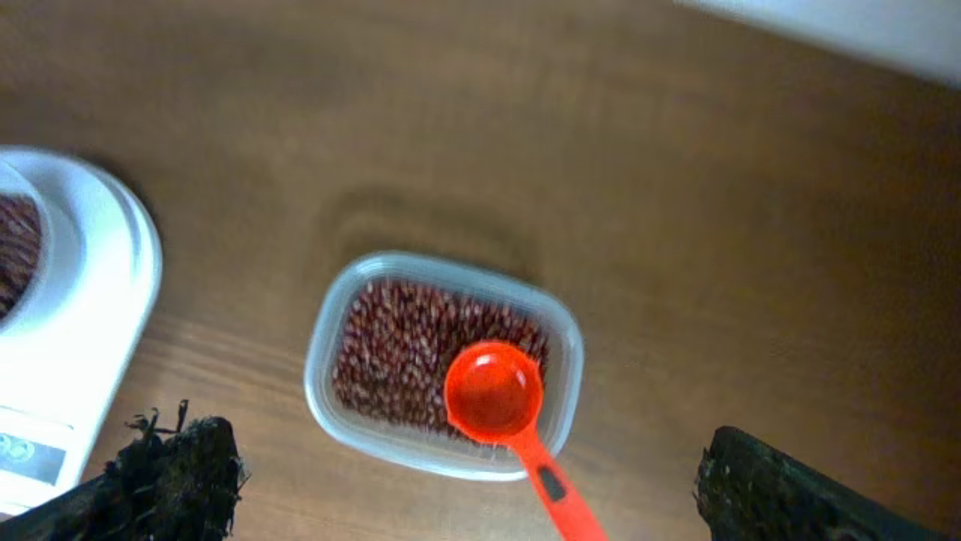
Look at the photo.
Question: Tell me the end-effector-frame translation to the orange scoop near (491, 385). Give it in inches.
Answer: 0.3 right, then 4.8 down, then 7.0 forward

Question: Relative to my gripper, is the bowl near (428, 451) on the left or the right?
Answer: left

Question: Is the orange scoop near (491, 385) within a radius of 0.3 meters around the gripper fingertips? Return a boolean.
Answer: True

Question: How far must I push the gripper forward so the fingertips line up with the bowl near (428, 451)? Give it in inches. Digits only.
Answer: 5.7

